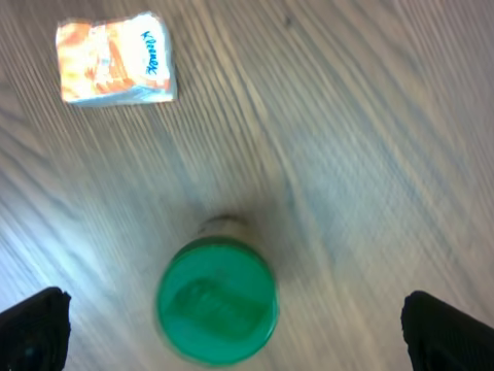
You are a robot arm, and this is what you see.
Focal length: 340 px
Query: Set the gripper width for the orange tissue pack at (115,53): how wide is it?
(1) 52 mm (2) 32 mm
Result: 1
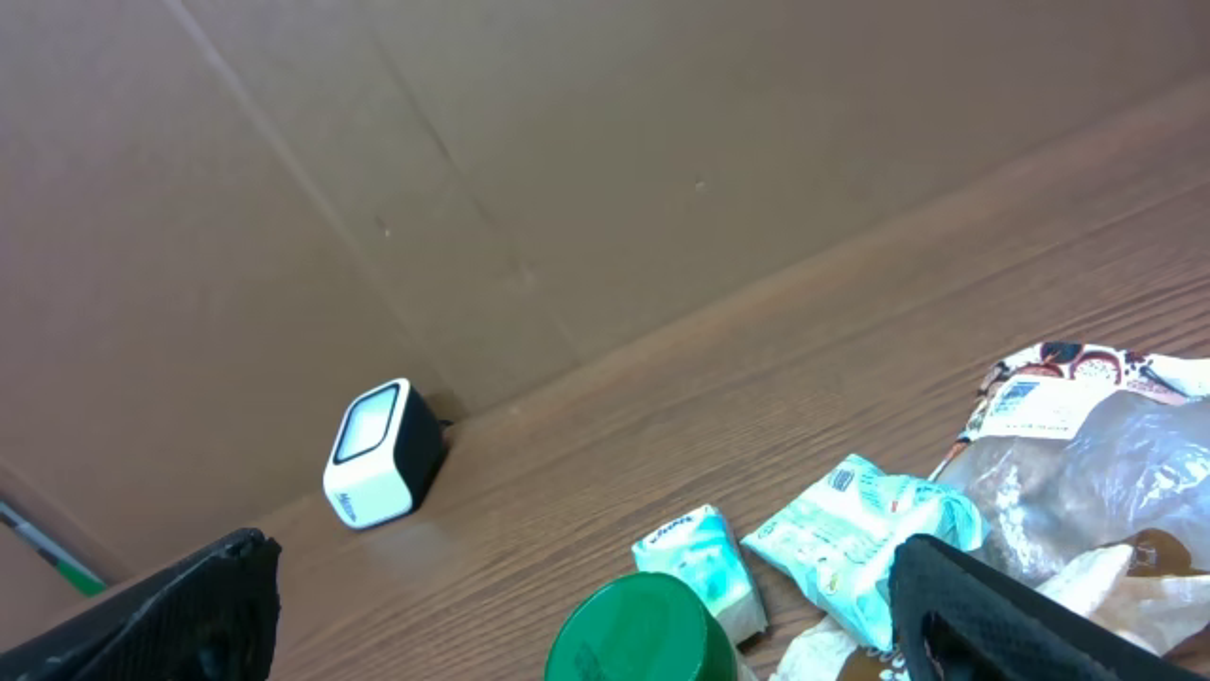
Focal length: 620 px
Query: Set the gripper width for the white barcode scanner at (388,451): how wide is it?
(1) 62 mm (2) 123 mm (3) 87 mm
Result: 2
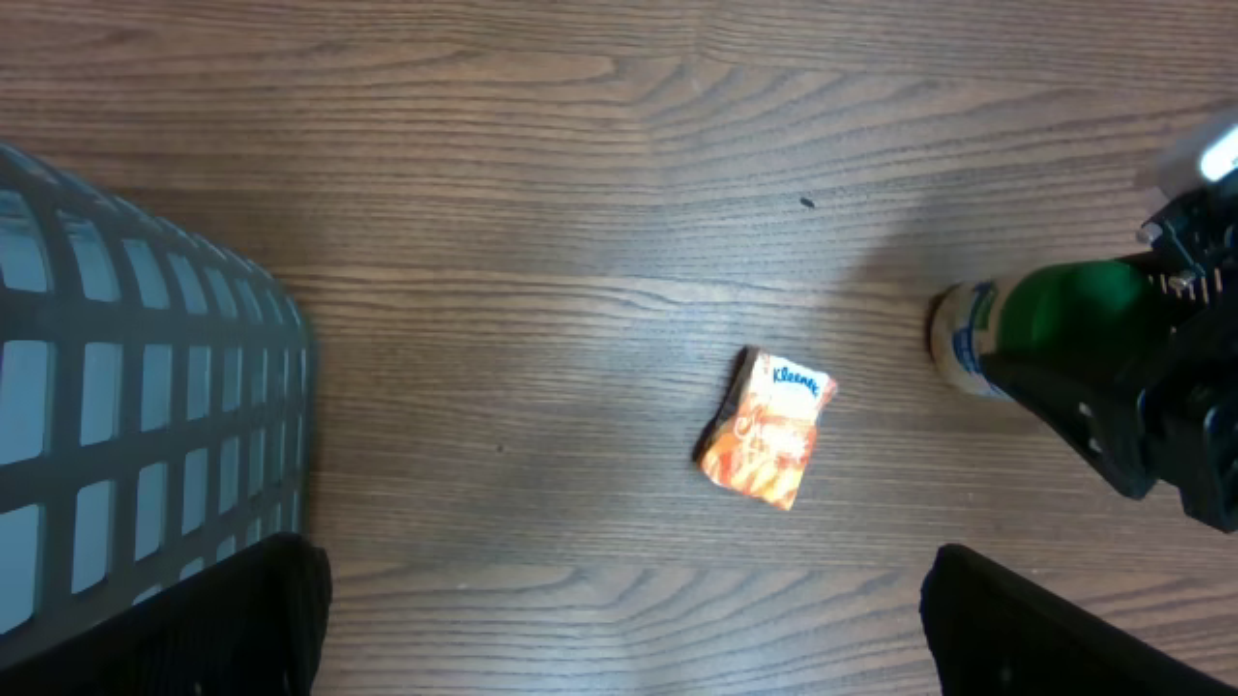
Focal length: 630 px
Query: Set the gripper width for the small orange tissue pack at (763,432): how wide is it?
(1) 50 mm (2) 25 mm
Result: 1
